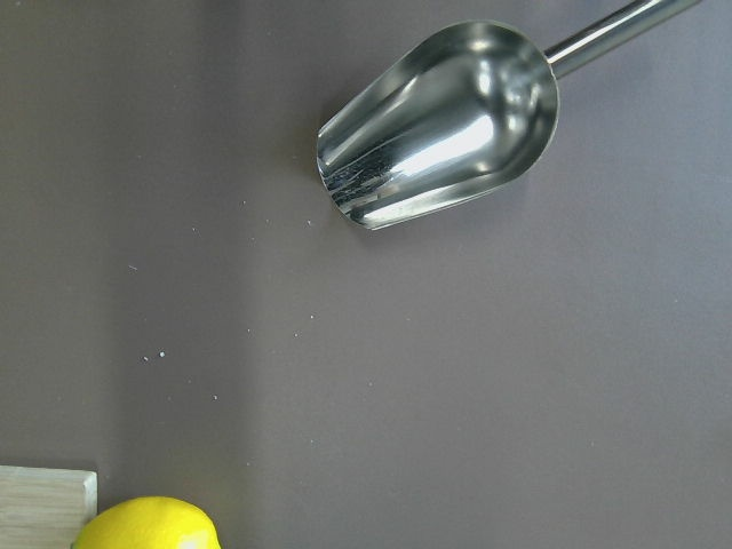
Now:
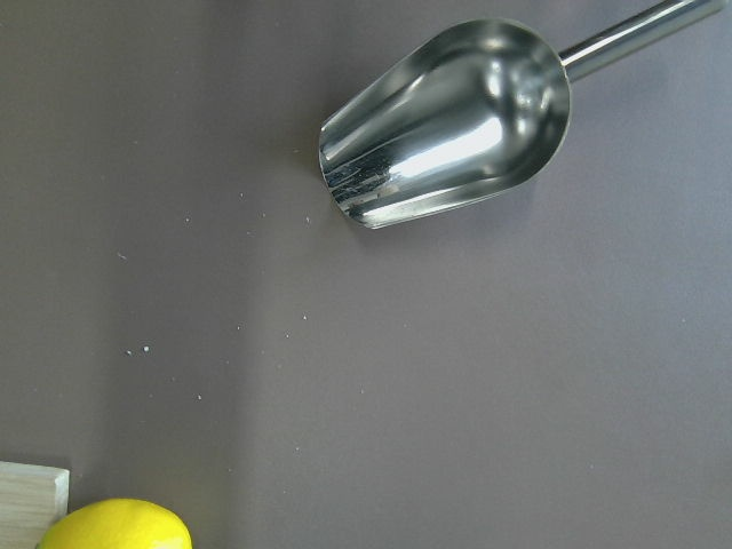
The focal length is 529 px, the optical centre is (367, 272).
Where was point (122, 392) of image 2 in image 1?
[142, 397]
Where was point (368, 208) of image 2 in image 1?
[369, 209]
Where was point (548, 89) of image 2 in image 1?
[536, 86]
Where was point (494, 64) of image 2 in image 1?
[483, 64]
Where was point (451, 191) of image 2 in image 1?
[447, 189]
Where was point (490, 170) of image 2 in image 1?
[483, 168]
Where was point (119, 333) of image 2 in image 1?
[135, 340]
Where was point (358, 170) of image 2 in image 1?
[356, 173]
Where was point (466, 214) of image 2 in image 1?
[462, 210]
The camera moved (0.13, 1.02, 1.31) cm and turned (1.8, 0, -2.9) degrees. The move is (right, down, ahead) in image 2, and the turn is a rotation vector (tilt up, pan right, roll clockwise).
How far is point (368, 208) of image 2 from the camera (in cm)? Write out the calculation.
In image 1: (369, 209)
Lens distortion: small
With the camera's turn undone = (369, 209) rotated by (-1.8, 0, 2.9) degrees = (372, 226)
Parallax in y = 226 - 208 = 18 px
Pixels from centre = 226 - 272 = -46 px
Depth = (focal length × move down - pixels from centre × move ahead) / parallax = (529 × 1.02 - (-46) × 1.31) / 18 = (539.58 - (-60.26)) / 18 = 599.84 / 18 = 33.3 cm
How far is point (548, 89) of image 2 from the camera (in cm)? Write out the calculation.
In image 1: (536, 86)
Lens distortion: small
With the camera's turn undone = (536, 86) rotated by (-1.8, 0, 2.9) degrees = (543, 113)
Parallax in y = 113 - 89 = 24 px
Pixels from centre = 113 - 272 = -159 px
Depth = (focal length × move down - pixels from centre × move ahead) / parallax = (529 × 1.02 - (-159) × 1.31) / 24 = (539.58 - (-208.29)) / 24 = 747.87 / 24 = 31.2 cm
